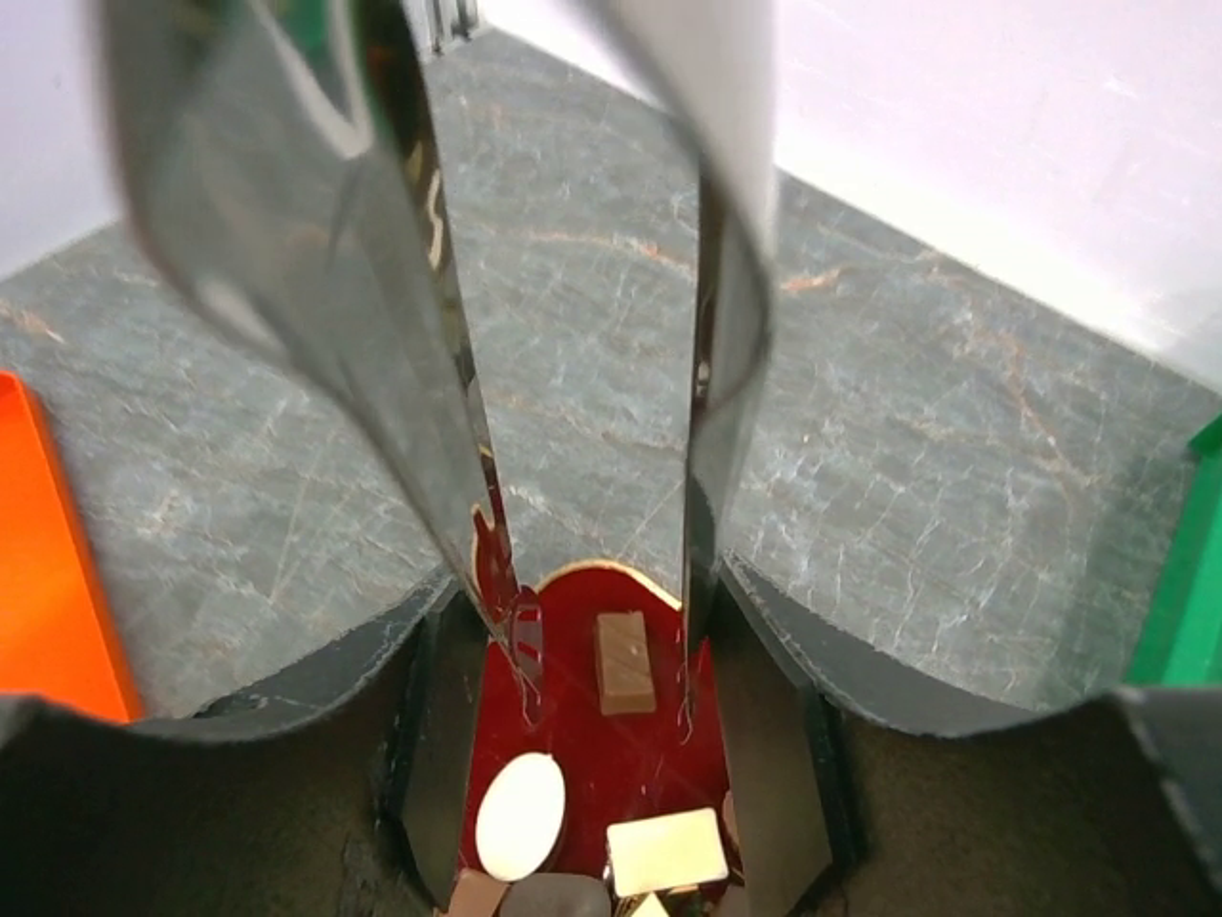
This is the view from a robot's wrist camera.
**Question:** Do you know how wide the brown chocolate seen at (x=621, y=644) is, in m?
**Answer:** 0.020

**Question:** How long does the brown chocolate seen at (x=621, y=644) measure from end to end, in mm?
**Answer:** 36

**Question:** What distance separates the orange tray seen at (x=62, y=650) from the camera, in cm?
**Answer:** 29.2

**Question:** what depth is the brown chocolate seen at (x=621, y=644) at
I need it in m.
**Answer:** 0.280

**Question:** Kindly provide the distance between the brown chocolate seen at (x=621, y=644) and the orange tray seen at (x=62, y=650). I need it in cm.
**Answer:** 22.1

